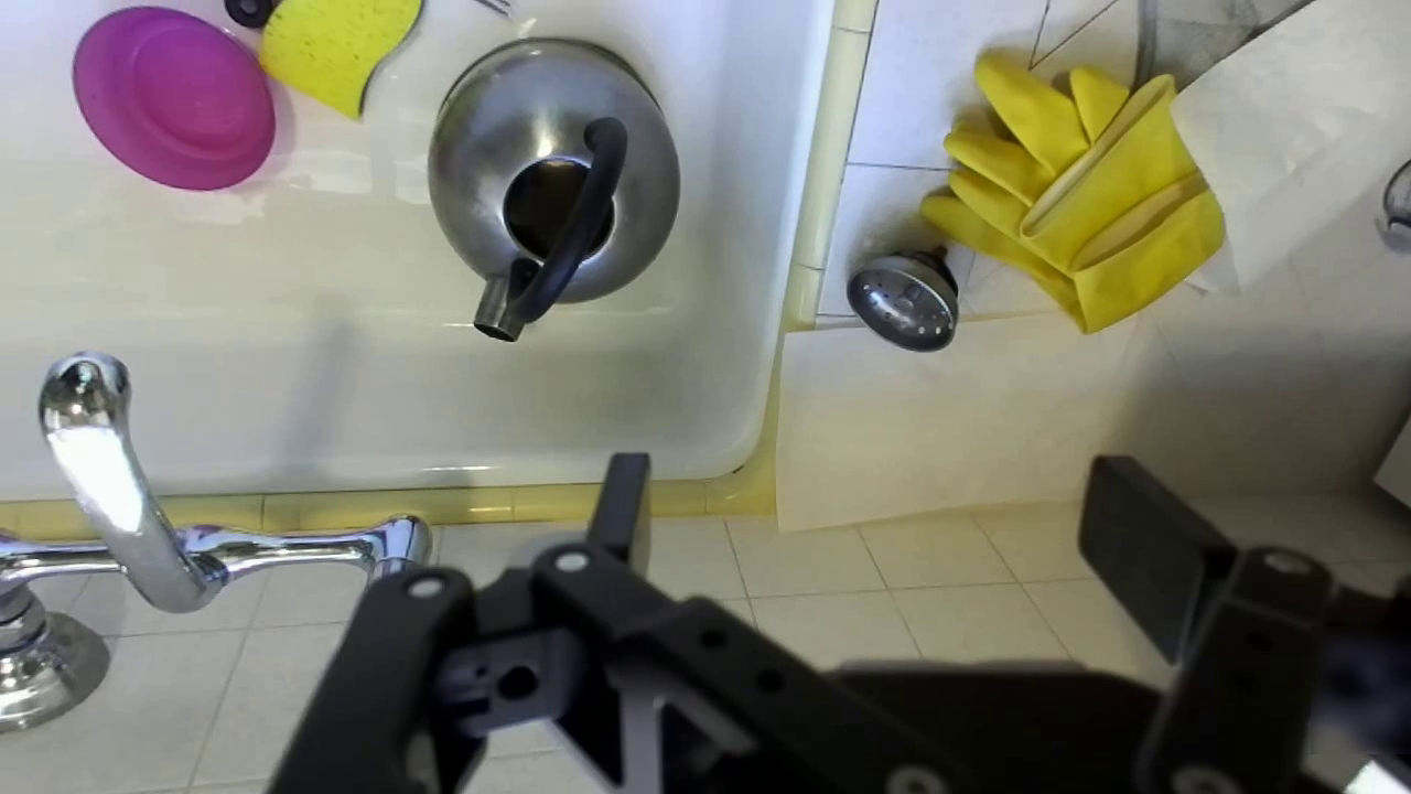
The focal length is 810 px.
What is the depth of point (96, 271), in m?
0.638
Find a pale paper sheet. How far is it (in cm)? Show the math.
Location: (938, 426)
Endpoints: (779, 432), (1114, 409)
Size in the image = √((1114 - 779)² + (432 - 409)²) = 336 px
Real size ≈ 28.7 cm
Distance from the camera = focal length × real size / size in the image = 810 × 28.7 / 336 = 69.2 cm
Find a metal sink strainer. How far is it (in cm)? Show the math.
Location: (903, 300)
Endpoints: (848, 301), (957, 301)
Size in the image = 957 - 848 = 109 px
Real size ≈ 7.6 cm
Distance from the camera = focal length × real size / size in the image = 810 × 7.6 / 109 = 56.5 cm
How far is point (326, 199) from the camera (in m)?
0.636
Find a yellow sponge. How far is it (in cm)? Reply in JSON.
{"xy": [335, 51], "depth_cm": 57.5}
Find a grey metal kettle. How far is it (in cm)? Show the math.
Location: (470, 181)
Endpoints: (506, 44), (597, 298)
Size in the image = √((597 - 506)² + (298 - 44)²) = 270 px
Real size ≈ 19.3 cm
Distance from the camera = focal length × real size / size in the image = 810 × 19.3 / 270 = 57.9 cm
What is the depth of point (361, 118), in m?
0.608
